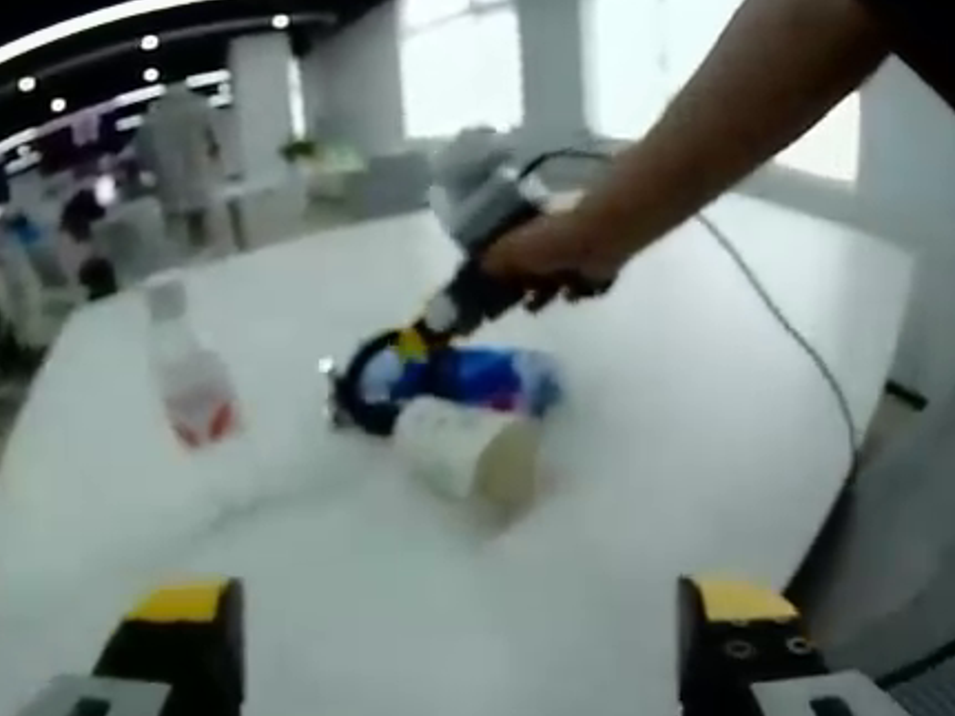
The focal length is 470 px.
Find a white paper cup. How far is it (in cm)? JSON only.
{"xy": [470, 453], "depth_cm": 28.3}
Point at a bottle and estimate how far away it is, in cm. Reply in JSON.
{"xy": [196, 386], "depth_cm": 27.1}
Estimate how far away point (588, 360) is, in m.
0.489
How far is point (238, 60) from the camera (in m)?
4.194
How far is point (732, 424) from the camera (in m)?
0.374
